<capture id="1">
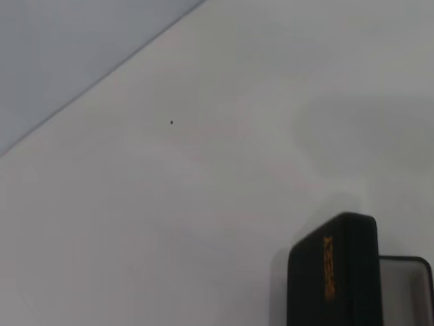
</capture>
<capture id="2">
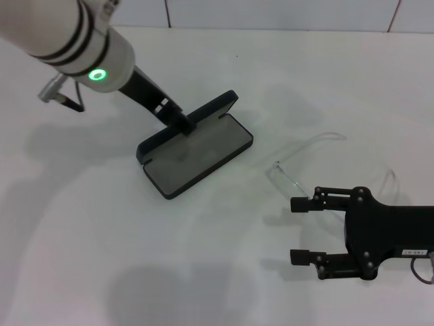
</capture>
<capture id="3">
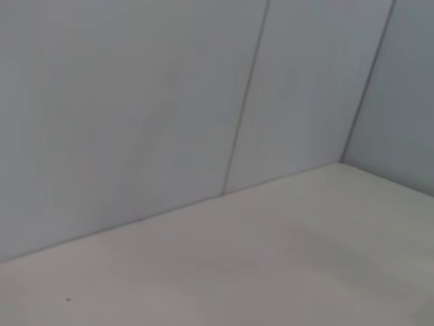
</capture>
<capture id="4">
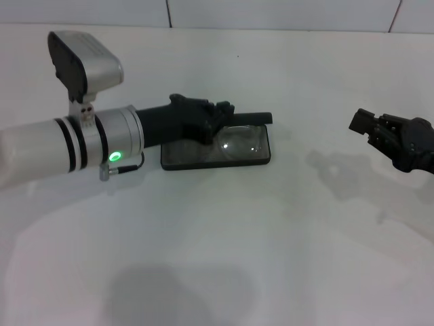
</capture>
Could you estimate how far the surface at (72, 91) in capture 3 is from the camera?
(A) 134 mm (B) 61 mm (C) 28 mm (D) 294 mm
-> D
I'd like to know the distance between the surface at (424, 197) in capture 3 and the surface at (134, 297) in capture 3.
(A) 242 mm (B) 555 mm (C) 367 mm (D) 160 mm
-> B
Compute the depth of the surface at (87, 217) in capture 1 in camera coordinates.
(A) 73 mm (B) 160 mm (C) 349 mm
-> C
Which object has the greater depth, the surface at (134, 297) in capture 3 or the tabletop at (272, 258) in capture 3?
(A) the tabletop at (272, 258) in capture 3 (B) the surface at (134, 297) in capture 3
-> A
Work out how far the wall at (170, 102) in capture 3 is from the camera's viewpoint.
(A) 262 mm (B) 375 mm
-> B
